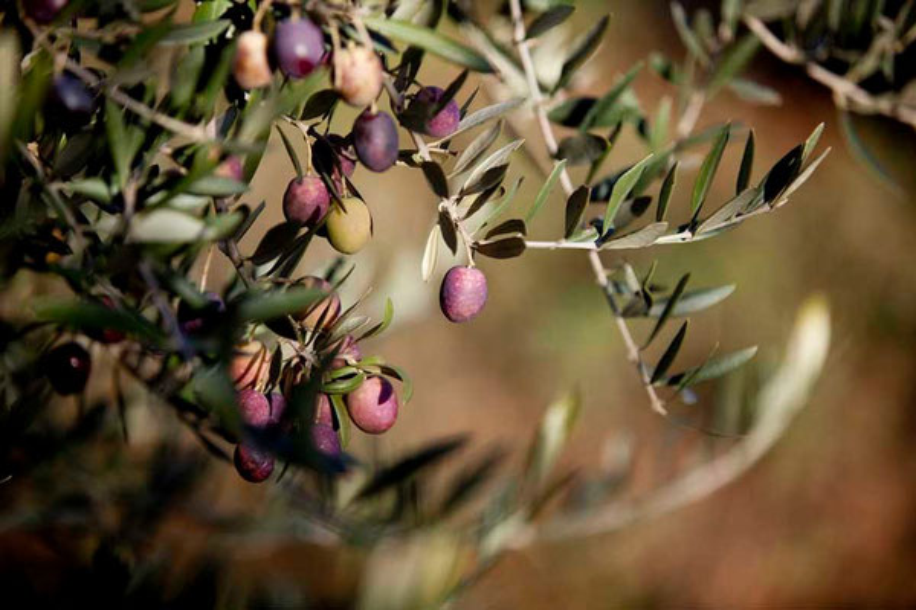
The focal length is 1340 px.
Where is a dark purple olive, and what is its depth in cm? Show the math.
Position in the image: (374, 141)
Edge pixels: (368, 110), (380, 171)
Size in pixels = √((380 - 368)² + (171 - 110)²) = 62 px
True size ≈ 2.1 cm
Distance from the camera = focal length × true size / size in pixels = 1340 × 2.1 / 62 = 45.4 cm
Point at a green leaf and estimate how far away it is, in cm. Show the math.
Position in the image: (96, 317)
Edge pixels: (35, 305), (162, 331)
Size in pixels = √((162 - 35)² + (331 - 305)²) = 130 px
True size ≈ 4.2 cm
Distance from the camera = focal length × true size / size in pixels = 1340 × 4.2 / 130 = 43.3 cm
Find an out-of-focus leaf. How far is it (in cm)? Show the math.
Position in the image: (429, 41)
Edge pixels: (364, 17), (492, 67)
Size in pixels = √((492 - 364)² + (67 - 17)²) = 137 px
True size ≈ 4.8 cm
Distance from the camera = focal length × true size / size in pixels = 1340 × 4.8 / 137 = 46.9 cm
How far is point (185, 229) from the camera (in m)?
0.436
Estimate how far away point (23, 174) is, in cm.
47.7
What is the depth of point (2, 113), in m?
0.412
